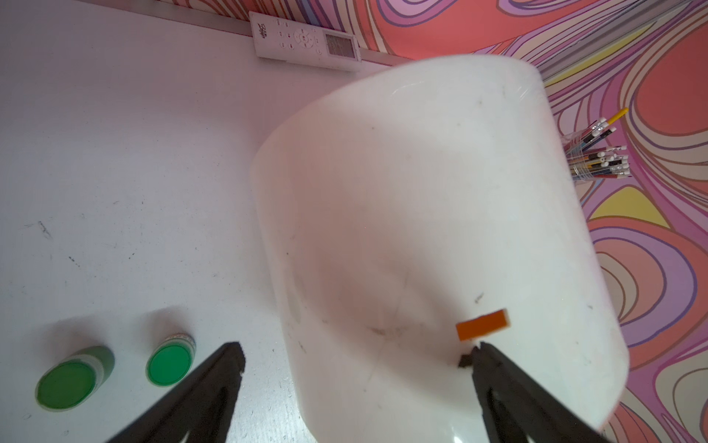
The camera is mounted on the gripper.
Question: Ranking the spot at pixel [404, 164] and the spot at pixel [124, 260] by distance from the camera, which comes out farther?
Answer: The spot at pixel [124, 260]

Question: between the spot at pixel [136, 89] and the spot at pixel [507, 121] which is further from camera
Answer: The spot at pixel [136, 89]

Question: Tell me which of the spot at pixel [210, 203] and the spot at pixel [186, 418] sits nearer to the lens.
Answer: The spot at pixel [186, 418]

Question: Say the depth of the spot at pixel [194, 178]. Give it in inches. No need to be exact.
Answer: 11 inches

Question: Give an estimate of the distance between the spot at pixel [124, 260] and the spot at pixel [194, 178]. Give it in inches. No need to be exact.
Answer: 4 inches

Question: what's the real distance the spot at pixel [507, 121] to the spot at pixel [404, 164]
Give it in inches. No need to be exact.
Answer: 2 inches

